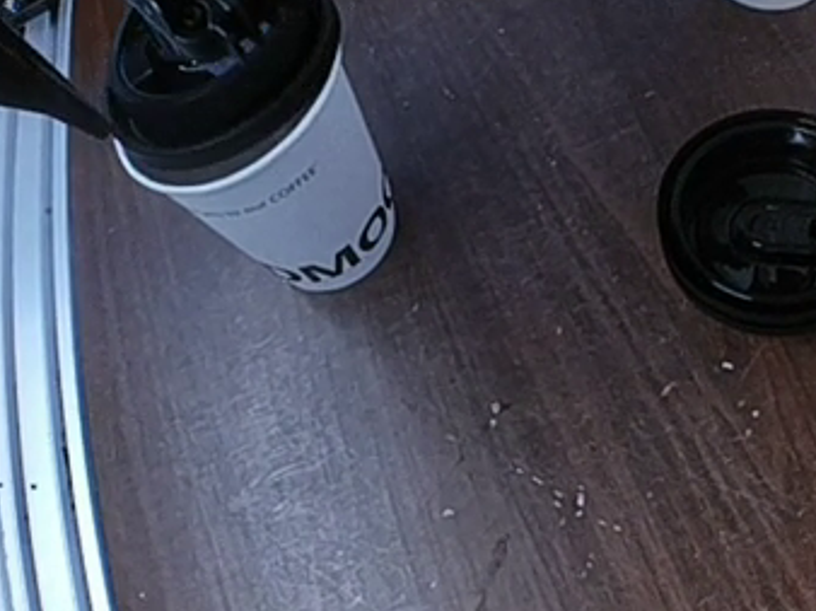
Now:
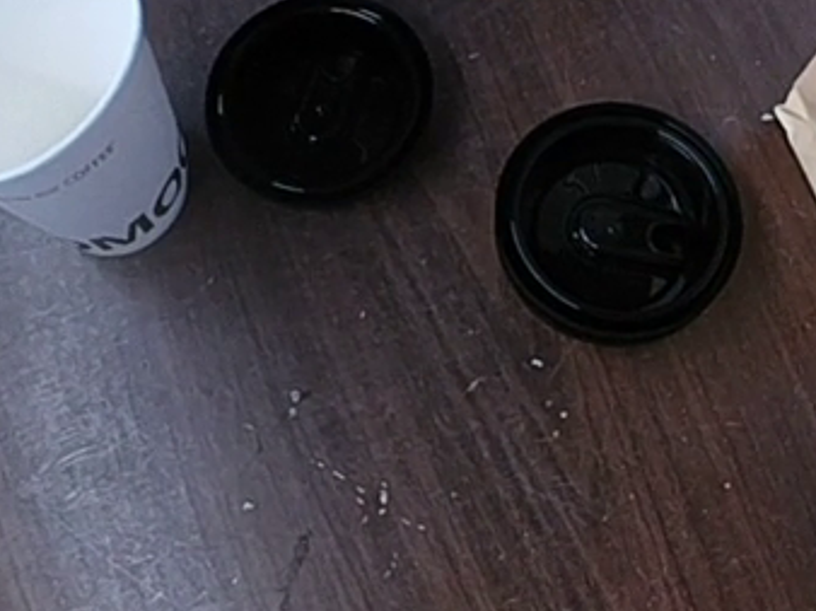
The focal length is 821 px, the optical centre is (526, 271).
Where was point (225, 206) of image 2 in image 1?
[428, 242]
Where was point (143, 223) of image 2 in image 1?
[349, 255]
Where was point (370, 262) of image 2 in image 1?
[564, 282]
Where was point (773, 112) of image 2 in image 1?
out of view
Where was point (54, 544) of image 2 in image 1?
[259, 553]
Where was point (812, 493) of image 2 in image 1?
out of view
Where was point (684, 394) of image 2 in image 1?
out of view
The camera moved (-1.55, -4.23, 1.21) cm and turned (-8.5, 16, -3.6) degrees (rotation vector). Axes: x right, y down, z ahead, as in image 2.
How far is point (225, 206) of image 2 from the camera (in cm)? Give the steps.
Match in image 1: (428, 242)
Lens distortion: too large to triangulate
Depth by eye ≈ 30.8 cm
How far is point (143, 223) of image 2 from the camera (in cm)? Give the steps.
Match in image 1: (349, 255)
Lens distortion: too large to triangulate
Depth by eye ≈ 27.8 cm
